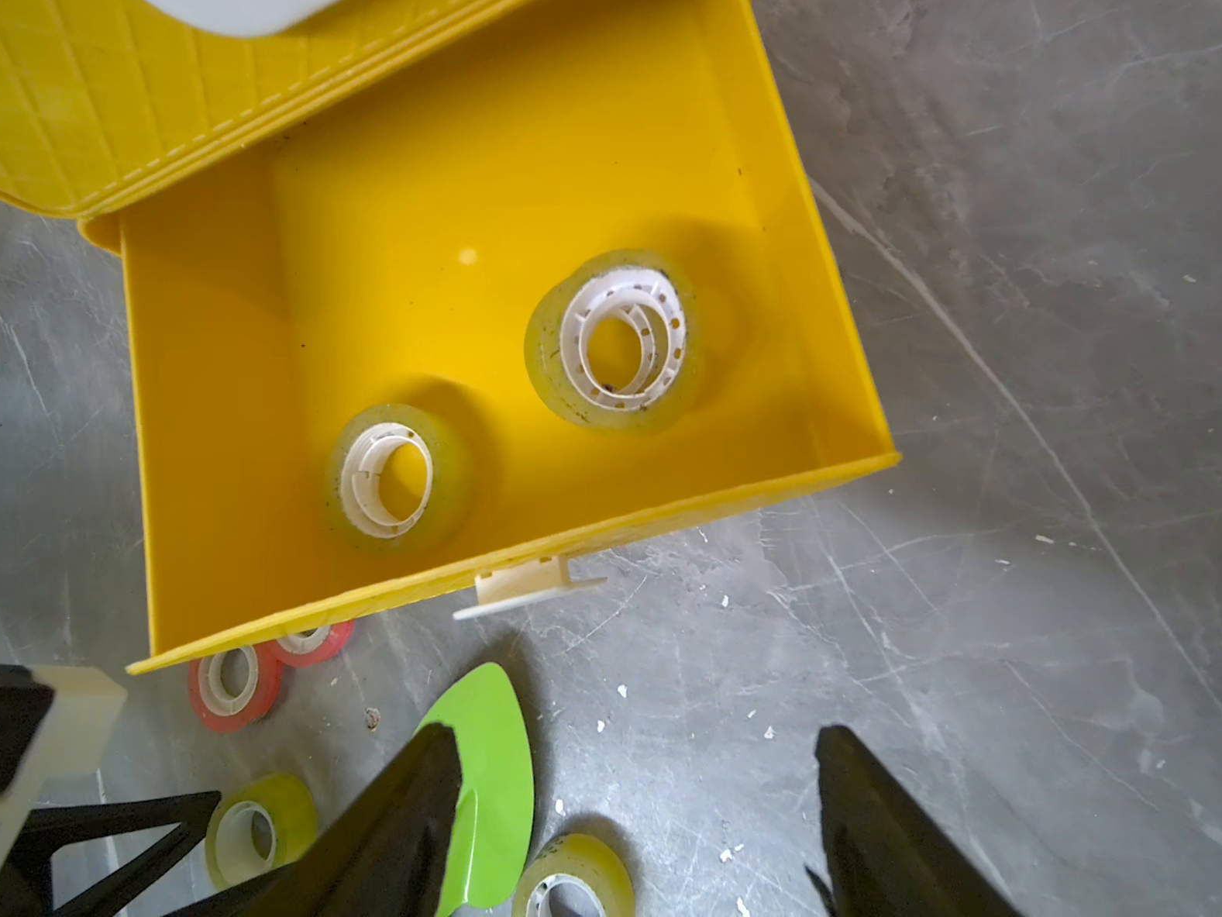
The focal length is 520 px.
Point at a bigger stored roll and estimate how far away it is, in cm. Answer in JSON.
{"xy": [549, 364], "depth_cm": 16.2}
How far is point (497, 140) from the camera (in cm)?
19.5
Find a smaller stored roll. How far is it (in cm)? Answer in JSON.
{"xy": [456, 469], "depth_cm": 17.6}
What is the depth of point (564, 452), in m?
0.17
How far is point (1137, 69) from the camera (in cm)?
22.6
